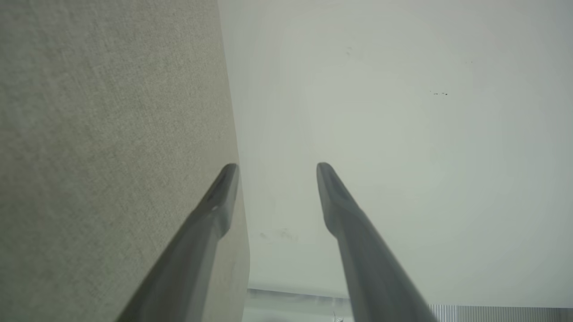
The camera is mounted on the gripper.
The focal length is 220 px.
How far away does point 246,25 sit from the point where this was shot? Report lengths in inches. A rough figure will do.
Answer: 20 inches
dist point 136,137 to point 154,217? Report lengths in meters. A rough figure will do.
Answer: 0.07 meters
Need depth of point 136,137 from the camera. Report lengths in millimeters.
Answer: 155 millimeters
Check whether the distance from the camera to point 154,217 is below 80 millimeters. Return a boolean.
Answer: false
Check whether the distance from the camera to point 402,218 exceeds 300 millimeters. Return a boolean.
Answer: true
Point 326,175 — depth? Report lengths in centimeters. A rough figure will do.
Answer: 10 centimeters
